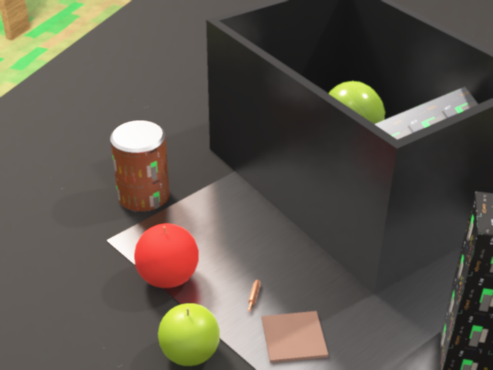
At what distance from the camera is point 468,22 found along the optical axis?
5.080 ft

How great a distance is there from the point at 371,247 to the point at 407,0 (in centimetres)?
90.2

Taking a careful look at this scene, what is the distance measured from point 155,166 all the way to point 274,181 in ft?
0.54

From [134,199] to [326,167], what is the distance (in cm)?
28.2

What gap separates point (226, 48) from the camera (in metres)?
1.02

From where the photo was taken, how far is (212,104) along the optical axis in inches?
43.83

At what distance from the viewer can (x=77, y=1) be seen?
3.40 m

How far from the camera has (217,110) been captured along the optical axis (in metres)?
1.11

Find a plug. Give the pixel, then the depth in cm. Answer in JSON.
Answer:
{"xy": [253, 294], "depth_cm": 91.5}

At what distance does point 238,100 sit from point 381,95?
0.841ft

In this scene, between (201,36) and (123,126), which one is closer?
(123,126)

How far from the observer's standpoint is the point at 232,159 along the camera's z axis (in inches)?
44.25

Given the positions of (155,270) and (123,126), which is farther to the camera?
(123,126)

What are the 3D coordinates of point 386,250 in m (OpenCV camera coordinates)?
(0.167, 0.078, 0.891)

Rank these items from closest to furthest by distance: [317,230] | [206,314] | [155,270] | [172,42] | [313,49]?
[206,314], [155,270], [317,230], [313,49], [172,42]

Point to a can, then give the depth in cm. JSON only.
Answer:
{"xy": [140, 166], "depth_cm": 100.1}

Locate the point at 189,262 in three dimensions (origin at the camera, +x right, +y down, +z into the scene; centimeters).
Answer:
(-6.8, 9.4, 90.3)

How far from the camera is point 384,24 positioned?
1109 mm

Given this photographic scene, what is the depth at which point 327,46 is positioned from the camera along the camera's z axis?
119.3cm
